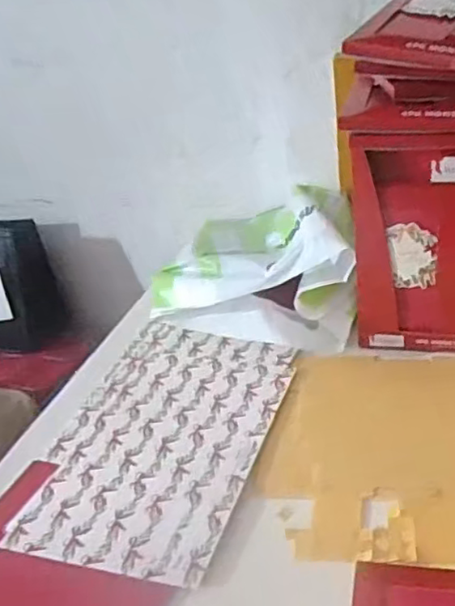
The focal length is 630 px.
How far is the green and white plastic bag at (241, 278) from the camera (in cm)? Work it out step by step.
Opposite edges: (152, 278), (354, 278)
Actual size ≈ 24.8 cm
Apparent size = 354 - 152 = 202 px
Distance from the camera = focal length · actual size / apparent size = 630 · 24.8 / 202 = 77.3 cm
